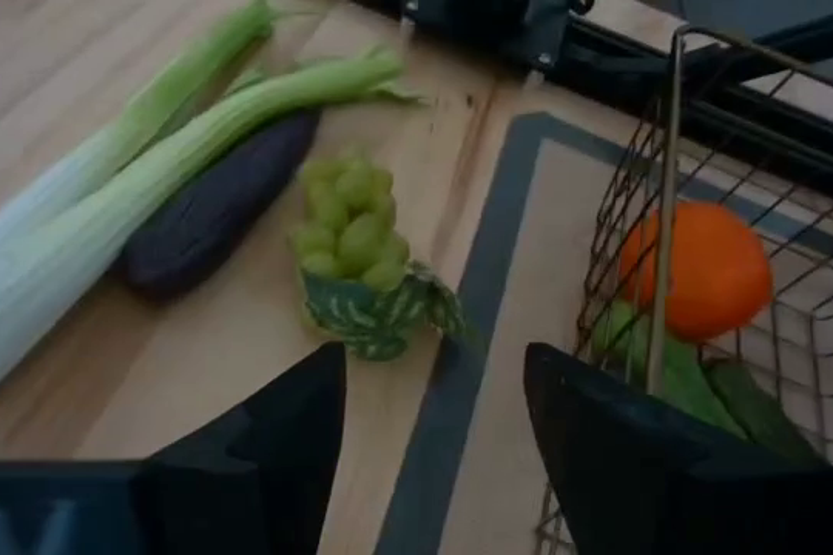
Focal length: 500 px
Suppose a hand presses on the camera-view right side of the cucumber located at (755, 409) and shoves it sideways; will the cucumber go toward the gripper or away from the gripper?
toward the gripper
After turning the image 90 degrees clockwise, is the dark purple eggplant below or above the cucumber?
above
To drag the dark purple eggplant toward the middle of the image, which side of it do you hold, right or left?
right
